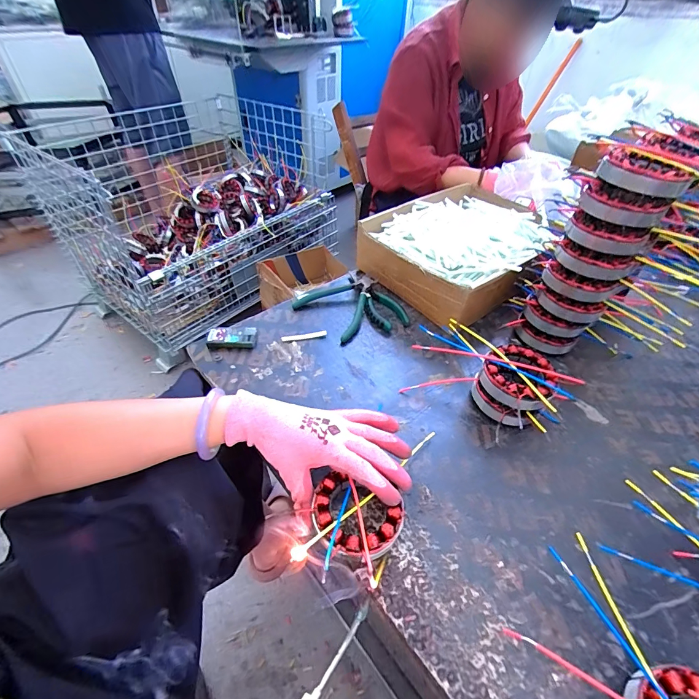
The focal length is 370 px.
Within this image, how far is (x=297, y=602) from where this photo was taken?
784mm

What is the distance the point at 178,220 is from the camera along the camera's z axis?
131.9cm

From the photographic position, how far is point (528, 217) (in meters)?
0.692

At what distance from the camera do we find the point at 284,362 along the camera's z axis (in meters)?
0.518

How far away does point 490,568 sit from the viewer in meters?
0.346

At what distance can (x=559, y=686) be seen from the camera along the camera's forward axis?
0.946ft

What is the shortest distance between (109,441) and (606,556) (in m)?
0.482

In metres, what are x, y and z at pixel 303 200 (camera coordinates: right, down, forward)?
(-0.166, -0.534, 1.317)

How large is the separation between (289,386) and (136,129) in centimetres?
149.2

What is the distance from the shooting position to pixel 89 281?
144.0 centimetres

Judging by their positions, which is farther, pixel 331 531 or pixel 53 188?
pixel 53 188

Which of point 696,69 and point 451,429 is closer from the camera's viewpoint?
point 451,429

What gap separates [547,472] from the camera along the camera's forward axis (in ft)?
1.373

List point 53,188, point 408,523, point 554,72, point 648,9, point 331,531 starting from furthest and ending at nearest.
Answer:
1. point 554,72
2. point 648,9
3. point 53,188
4. point 408,523
5. point 331,531

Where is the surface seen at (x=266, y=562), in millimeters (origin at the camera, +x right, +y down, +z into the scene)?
(-153, 391, 675)

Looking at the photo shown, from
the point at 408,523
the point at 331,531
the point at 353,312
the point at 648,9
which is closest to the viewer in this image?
the point at 331,531

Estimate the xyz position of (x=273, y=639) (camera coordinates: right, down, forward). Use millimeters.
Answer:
(-155, 588, 745)

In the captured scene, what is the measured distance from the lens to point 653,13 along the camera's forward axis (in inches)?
51.99

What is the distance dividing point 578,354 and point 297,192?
1.269 metres

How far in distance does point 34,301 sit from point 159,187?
721 millimetres

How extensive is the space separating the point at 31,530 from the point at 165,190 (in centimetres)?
147.7

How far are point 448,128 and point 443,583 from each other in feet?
3.168

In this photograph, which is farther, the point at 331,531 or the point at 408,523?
the point at 408,523
